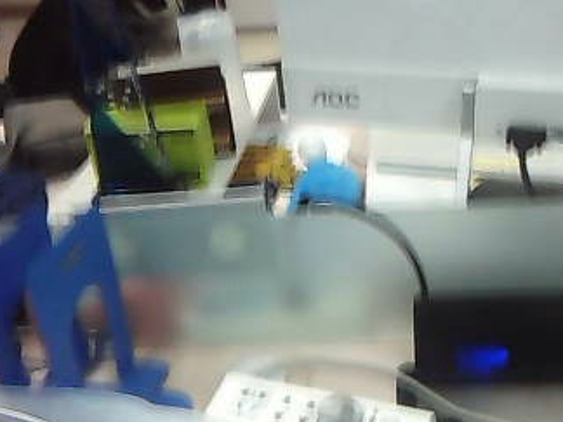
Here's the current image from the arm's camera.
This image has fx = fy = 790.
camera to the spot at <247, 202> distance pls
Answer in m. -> 0.726 m.
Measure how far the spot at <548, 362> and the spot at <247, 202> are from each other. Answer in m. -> 0.315 m.
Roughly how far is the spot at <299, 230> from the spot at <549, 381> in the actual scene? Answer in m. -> 0.274 m.
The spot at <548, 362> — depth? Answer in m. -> 0.712 m.
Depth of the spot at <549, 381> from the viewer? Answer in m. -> 0.719 m.
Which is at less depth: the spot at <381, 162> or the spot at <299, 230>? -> The spot at <299, 230>.
